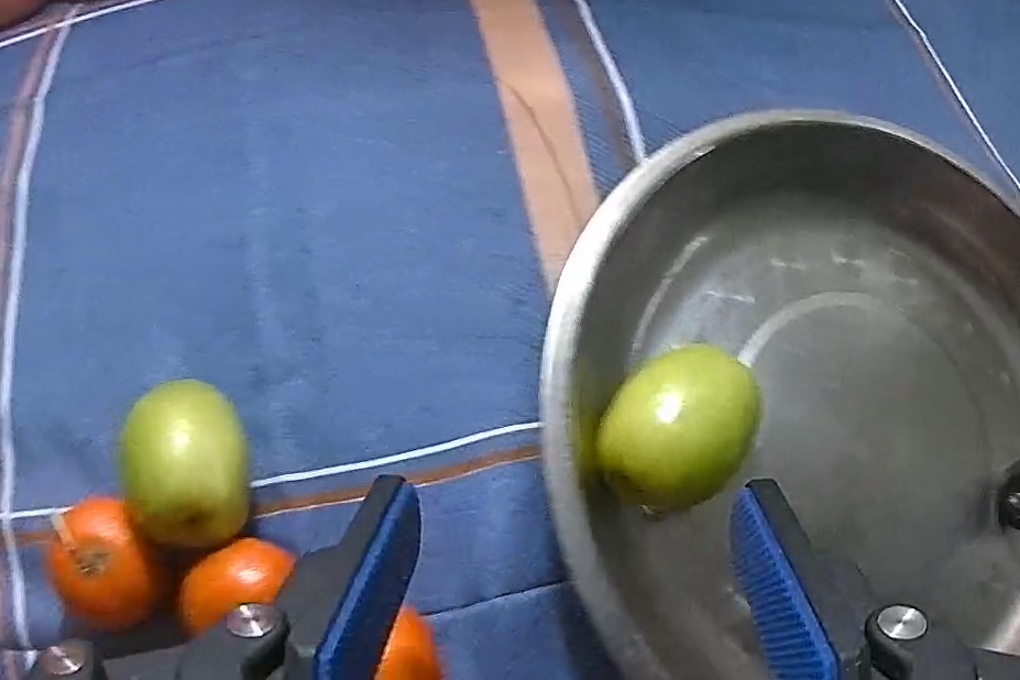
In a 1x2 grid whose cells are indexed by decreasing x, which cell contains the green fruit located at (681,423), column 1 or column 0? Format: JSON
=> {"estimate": "column 0"}
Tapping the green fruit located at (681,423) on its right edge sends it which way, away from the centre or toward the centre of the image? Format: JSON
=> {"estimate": "toward the centre"}
